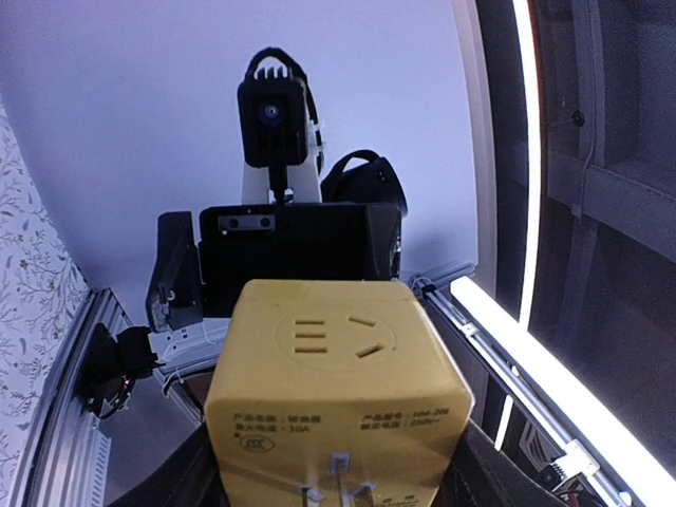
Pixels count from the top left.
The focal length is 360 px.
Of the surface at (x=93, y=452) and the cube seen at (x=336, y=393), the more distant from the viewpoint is the surface at (x=93, y=452).
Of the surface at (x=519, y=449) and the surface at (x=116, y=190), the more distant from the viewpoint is the surface at (x=519, y=449).
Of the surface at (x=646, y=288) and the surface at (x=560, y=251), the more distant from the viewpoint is the surface at (x=560, y=251).
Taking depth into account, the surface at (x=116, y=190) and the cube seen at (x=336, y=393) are 0.72 m apart.
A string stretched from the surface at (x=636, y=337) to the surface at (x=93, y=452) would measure 3.12 m.
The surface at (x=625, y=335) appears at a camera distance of 2.10 m.
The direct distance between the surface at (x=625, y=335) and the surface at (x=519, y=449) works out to 1.93 m.
